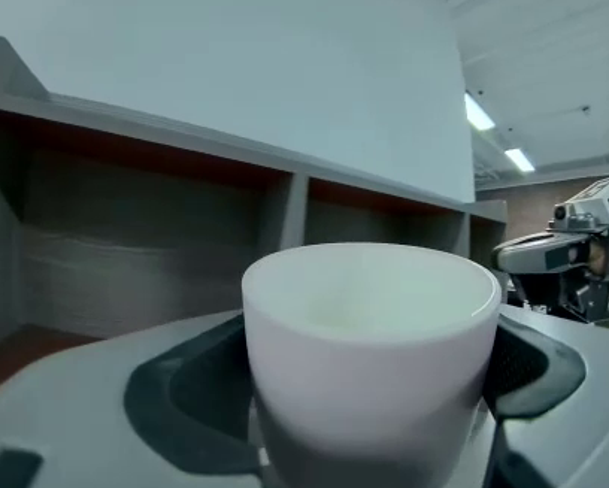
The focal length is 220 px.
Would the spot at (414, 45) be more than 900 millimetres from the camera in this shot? No.
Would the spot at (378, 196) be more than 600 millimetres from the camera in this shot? No.
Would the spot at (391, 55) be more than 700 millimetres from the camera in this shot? No.
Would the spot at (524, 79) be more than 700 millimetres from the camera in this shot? Yes.
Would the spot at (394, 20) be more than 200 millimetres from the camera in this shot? Yes.
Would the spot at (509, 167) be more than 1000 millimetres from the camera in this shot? Yes.
